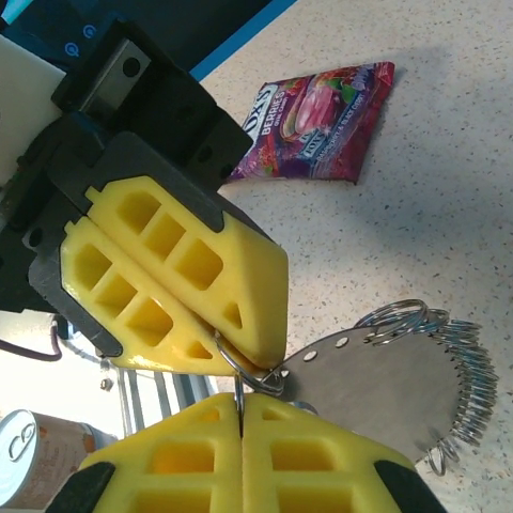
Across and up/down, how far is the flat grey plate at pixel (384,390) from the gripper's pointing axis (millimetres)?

Right: 47 mm, down: 26 mm.

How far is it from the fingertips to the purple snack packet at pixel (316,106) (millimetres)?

353 mm.

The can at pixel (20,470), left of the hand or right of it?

Left.

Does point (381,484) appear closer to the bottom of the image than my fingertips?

Yes.

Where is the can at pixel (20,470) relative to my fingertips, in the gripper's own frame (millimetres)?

Left: 168 mm, down: 213 mm, forward: 145 mm.

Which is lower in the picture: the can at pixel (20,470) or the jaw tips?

The can at pixel (20,470).

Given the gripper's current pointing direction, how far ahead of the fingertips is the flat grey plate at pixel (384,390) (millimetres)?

36 mm.

